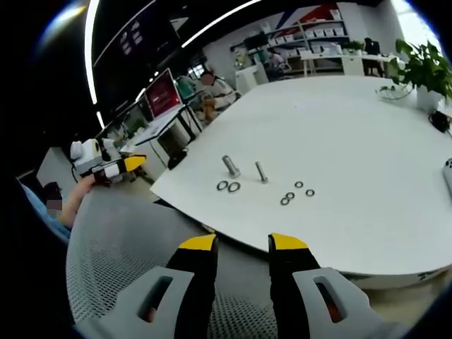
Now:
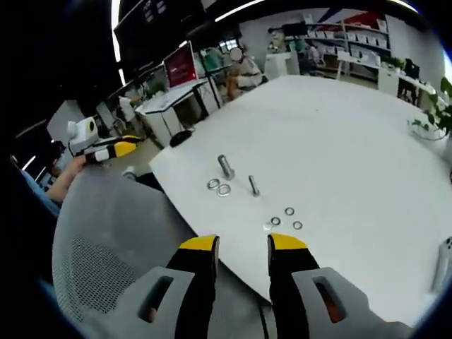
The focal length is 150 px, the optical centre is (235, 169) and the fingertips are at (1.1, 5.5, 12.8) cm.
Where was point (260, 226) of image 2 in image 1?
[275, 205]
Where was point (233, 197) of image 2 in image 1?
[243, 190]
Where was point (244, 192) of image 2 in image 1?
[253, 183]
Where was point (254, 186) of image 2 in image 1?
[262, 173]
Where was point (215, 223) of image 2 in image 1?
[231, 216]
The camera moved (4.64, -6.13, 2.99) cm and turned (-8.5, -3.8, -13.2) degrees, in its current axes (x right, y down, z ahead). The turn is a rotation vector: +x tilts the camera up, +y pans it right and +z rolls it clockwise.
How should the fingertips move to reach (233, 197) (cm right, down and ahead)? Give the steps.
In image 1: (243, 190)
Lens distortion: small
With the camera's turn undone = (243, 190) rotated by (8.5, 3.8, 13.2) degrees = (250, 170)
Disparity in y = 170 - 197 = -27 px
Pixels from centre = 170 - 169 = 1 px
Depth = (focal length * move down - pixels from centre * move ahead) / disparity = (150 * (-6.13) - 1 * 2.99) / (-27) = (-919.5 - 2.99) / (-27) = -922.49 / (-27) = 34.2 cm
Right of the camera = (x - centre x) * depth / focal length = (233 - 235) * 34.2 / 150 = -0.5 cm
Down from the camera = (y - centre y) * depth / focal length = (197 - 169) * 34.2 / 150 = 6.4 cm
Offset = (right, down, depth) - fingertips = (-0.5, 6.4, 34.2) - (1.1, 5.5, 12.8) = (-1.6, 0.9, 21.4) cm
Between the fingers? no
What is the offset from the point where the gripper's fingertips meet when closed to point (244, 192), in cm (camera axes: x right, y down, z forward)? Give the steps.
In image 1: (253, 183)
Lens distortion: small
With the camera's turn undone = (253, 183) rotated by (8.5, 3.8, 13.2) degrees = (262, 166)
Disparity in y = 166 - 192 = -26 px
Pixels from centre = 166 - 169 = -3 px
Depth = (focal length * move down - pixels from centre * move ahead) / disparity = (150 * (-6.13) - (-3) * 2.99) / (-26) = (-919.5 - (-8.97)) / (-26) = -910.53 / (-26) = 35.0 cm
Right of the camera = (x - centre x) * depth / focal length = (244 - 235) * 35.0 / 150 = 2.1 cm
Down from the camera = (y - centre y) * depth / focal length = (192 - 169) * 35.0 / 150 = 5.4 cm
Offset = (right, down, depth) - fingertips = (2.1, 5.4, 35.0) - (1.1, 5.5, 12.8) = (1.0, -0.1, 22.2) cm
Between the fingers? no
